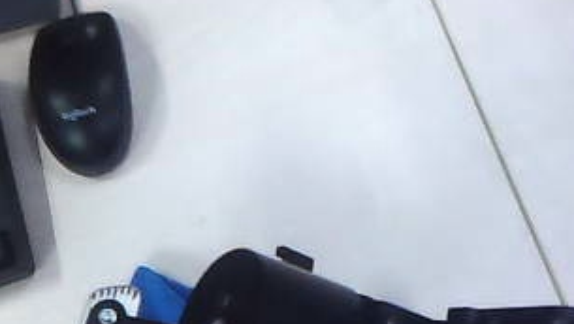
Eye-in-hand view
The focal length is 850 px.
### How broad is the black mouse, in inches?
2.4

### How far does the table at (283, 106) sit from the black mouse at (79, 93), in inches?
4.9

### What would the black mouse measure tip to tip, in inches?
4.1

